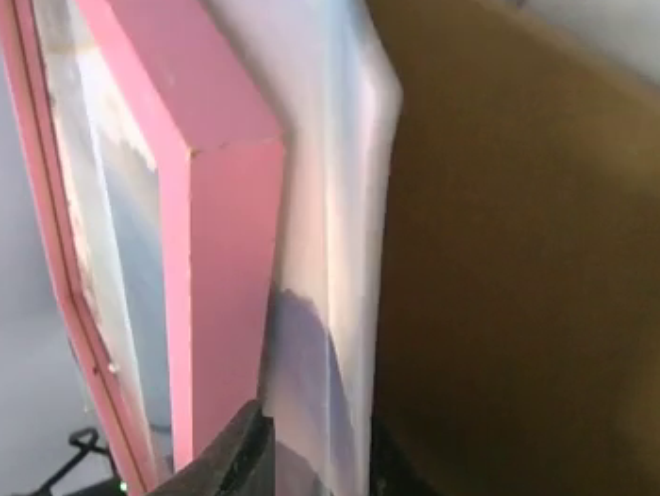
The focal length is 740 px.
What is the Euclidean distance between the surface at (619, 370) and the surface at (317, 180) (millimetres)? Answer in JSON.
Answer: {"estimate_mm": 79}
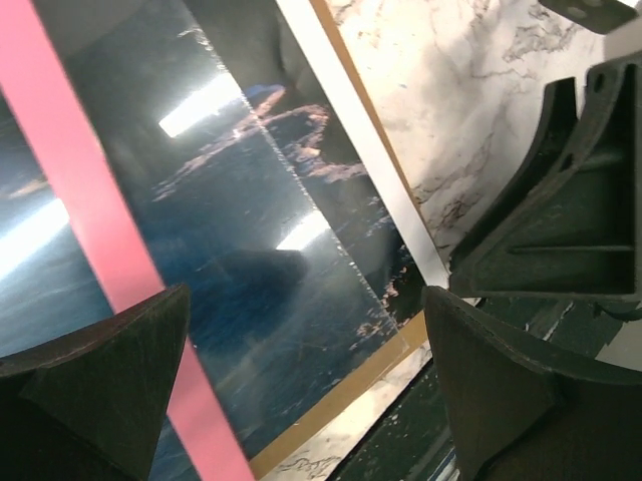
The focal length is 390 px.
What is the Euclidean distance between the surface at (246, 290) and the surface at (221, 337) (millimetres)? Answer in JSON.
Answer: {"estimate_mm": 26}
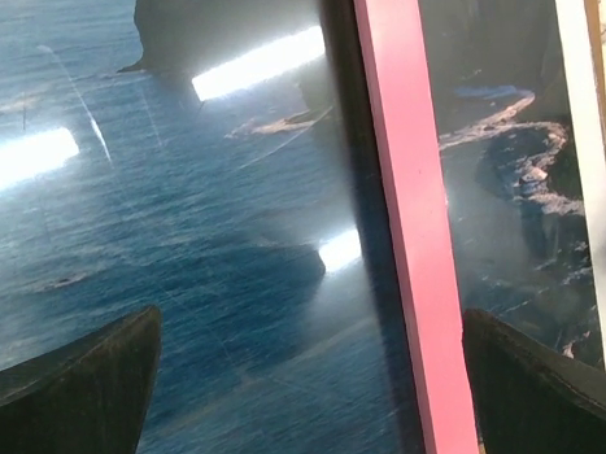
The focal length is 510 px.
What is the Euclidean distance between the surface at (447, 321) and the surface at (87, 173) (millimetres)? Answer in JSON.
Answer: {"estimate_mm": 143}
